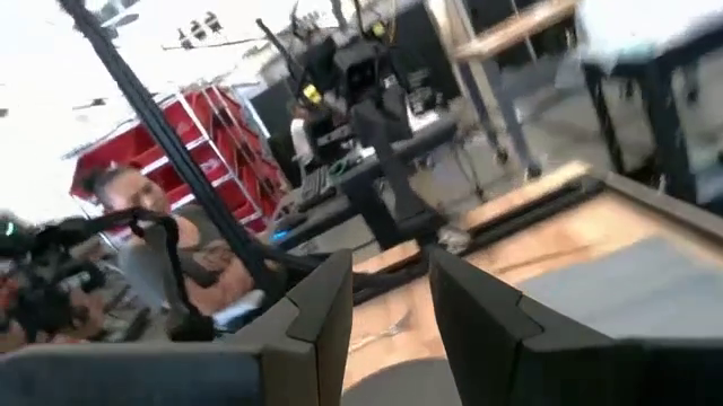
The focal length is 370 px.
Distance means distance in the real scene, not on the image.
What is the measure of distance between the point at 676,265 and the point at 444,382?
36.5 centimetres

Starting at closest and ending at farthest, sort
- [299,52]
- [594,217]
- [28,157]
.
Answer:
[299,52]
[594,217]
[28,157]

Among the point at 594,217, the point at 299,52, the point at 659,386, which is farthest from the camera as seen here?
the point at 594,217

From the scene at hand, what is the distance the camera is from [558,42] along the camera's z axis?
2376mm

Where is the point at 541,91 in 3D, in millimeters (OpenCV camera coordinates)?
(1252, -768, 2494)

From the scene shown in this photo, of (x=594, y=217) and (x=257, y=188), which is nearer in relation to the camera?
(x=594, y=217)

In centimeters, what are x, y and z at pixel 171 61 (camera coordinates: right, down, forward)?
(-175.7, -133.6, 340.9)

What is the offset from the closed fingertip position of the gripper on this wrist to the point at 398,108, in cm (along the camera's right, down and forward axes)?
(4.2, -14.6, 38.1)

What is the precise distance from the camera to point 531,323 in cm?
6.3

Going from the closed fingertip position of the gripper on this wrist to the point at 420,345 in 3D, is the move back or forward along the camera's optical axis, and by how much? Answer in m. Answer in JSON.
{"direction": "forward", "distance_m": 0.514}

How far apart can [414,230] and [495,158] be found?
2.547 metres

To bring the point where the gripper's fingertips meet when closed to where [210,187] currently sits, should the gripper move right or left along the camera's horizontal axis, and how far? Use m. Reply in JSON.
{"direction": "left", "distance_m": 0.312}

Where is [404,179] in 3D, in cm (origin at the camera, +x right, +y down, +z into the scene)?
(9.9, -5.1, 78.5)

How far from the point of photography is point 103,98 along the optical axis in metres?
3.051

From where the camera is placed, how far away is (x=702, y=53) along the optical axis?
3.783ft

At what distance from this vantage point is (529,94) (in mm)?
2410

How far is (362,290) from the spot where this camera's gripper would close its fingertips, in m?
0.752

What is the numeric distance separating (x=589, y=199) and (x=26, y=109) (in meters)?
4.011

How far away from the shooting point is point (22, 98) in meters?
2.980

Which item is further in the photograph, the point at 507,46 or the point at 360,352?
the point at 507,46

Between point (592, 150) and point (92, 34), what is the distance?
274.3 cm

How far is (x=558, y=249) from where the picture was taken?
2.151 feet

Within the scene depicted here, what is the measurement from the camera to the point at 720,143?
1.526 meters

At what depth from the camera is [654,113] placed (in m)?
1.272

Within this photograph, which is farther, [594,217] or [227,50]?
[227,50]

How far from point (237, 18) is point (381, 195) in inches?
118.80

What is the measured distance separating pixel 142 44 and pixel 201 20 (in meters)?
0.580
